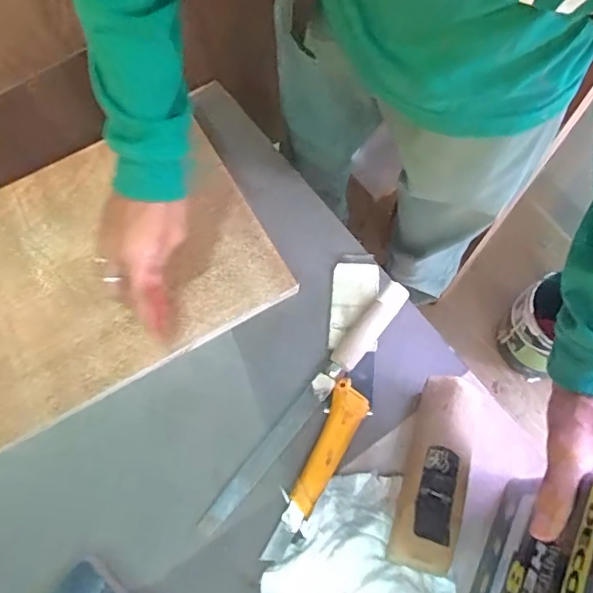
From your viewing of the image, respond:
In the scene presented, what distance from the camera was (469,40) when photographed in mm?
386

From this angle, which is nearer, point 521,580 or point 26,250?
point 521,580

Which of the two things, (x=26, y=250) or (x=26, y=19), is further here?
(x=26, y=19)

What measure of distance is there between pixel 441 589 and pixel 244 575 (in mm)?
179

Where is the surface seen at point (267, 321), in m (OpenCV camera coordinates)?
(-0.032, 0.028, 0.558)

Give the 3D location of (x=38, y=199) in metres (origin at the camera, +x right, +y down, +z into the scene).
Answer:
(-0.320, -0.120, 0.617)

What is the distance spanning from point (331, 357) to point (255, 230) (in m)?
0.18

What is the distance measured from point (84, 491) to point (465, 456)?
0.37m

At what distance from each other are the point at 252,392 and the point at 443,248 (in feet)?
1.07

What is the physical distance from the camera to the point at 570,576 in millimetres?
283

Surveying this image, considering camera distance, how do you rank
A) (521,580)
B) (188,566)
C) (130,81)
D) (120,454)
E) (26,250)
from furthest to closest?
(26,250) > (120,454) > (188,566) > (130,81) > (521,580)

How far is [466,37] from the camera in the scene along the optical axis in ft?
1.26

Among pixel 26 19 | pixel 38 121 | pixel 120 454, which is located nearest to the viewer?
pixel 120 454

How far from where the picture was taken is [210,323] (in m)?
0.54

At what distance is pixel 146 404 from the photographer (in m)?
0.54

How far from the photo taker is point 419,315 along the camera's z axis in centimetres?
54.1

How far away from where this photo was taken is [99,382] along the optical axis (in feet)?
1.73

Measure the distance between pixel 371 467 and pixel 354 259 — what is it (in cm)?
22.9

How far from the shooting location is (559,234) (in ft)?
4.04

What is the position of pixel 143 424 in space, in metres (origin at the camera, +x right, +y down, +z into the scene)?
(-0.162, 0.136, 0.528)

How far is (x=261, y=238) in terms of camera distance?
577 millimetres

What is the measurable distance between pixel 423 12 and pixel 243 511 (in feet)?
1.52

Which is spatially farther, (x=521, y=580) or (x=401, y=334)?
(x=401, y=334)
